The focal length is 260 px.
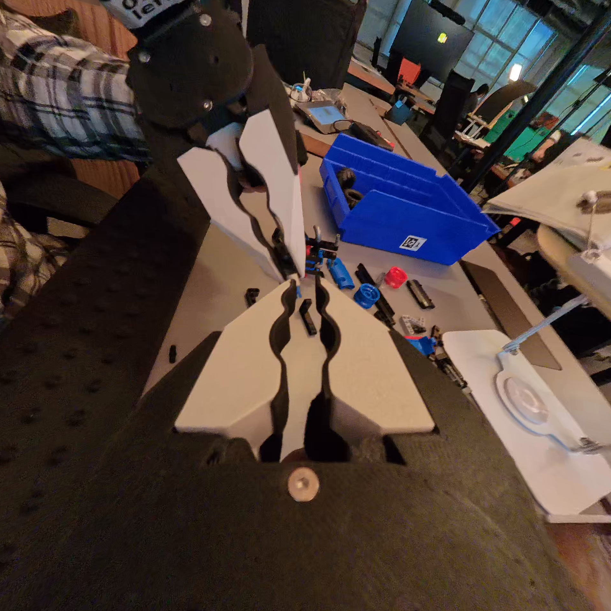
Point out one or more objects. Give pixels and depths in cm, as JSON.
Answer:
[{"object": "tabletop", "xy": [218, 284], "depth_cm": 30.0}]

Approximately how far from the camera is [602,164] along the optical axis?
31.8 cm

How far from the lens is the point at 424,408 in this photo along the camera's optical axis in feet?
0.223

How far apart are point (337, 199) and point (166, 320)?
332mm

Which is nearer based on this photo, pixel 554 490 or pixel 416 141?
pixel 554 490

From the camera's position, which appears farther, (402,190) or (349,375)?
(402,190)

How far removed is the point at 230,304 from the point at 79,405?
0.150m

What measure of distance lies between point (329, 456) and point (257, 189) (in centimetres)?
24.0

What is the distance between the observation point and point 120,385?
18.8cm

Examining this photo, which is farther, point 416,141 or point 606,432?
point 416,141

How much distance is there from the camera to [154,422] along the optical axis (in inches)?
2.52

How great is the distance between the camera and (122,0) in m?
0.117

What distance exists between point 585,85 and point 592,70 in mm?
534

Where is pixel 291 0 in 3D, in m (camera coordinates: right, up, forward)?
(-0.042, 0.940, 0.797)

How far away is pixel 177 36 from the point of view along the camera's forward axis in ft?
0.487

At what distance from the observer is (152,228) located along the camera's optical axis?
291 millimetres

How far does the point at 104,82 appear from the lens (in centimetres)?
20.3

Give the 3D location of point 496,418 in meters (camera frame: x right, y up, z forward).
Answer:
(0.234, -0.138, 0.316)
